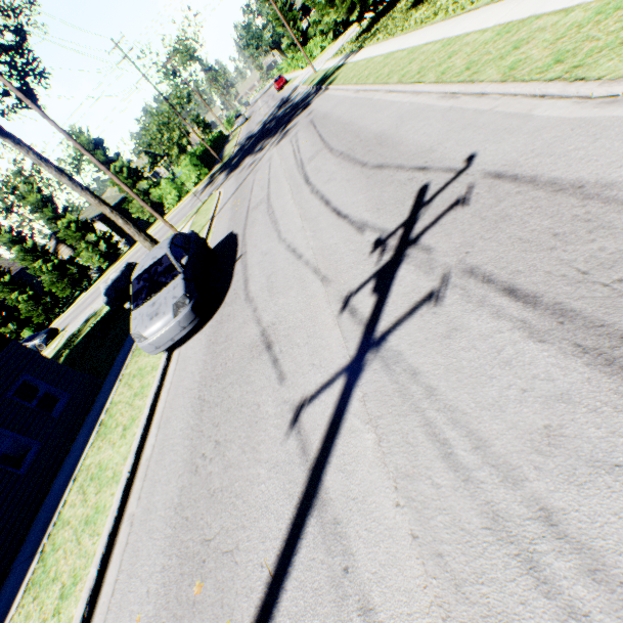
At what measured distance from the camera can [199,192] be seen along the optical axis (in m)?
28.8

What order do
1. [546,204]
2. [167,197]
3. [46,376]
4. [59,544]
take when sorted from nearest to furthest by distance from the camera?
[546,204] → [59,544] → [46,376] → [167,197]

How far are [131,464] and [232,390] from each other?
7.60 ft

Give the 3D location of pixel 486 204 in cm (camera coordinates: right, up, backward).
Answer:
(228, 141, -424)

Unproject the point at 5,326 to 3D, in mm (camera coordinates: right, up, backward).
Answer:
(-37710, -1861, -40548)

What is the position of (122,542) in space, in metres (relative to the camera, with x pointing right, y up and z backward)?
(-2.68, -3.27, -4.71)

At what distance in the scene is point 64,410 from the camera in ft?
38.7

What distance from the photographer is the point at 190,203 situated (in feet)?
92.5

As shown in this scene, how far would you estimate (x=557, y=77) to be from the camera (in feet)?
15.9

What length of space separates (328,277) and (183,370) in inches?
152

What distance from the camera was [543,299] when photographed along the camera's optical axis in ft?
9.65

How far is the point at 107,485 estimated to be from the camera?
5.77 metres

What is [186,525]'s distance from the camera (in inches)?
161

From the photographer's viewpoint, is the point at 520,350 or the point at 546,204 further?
the point at 546,204

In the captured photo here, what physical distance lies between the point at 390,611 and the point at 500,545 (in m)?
0.89

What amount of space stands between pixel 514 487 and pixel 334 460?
1590 millimetres

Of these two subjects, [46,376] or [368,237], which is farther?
[46,376]

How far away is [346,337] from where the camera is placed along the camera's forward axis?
14.3 feet

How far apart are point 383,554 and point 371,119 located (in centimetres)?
1076

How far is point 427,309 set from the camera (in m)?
3.75

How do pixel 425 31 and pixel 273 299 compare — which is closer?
pixel 273 299

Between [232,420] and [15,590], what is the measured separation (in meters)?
4.87

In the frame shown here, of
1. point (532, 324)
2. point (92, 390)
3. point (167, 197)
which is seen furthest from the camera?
point (167, 197)
